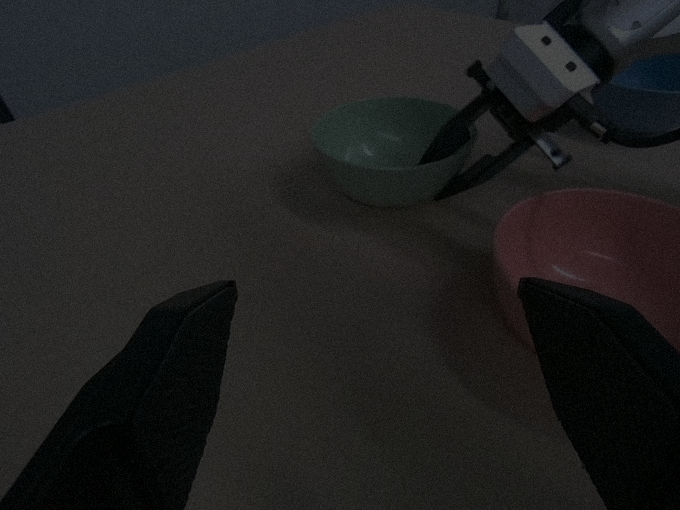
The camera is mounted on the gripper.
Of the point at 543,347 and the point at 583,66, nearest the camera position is the point at 543,347.
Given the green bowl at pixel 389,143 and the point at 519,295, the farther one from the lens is the green bowl at pixel 389,143.
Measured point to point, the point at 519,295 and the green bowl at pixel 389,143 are 31.8 cm apart.
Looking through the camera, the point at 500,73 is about 24.7 cm away.
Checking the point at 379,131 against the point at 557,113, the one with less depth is the point at 557,113.
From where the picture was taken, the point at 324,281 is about 28.6 cm away.
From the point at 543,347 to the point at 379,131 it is 34.2 cm.
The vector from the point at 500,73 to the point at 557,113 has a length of 4.1 cm.
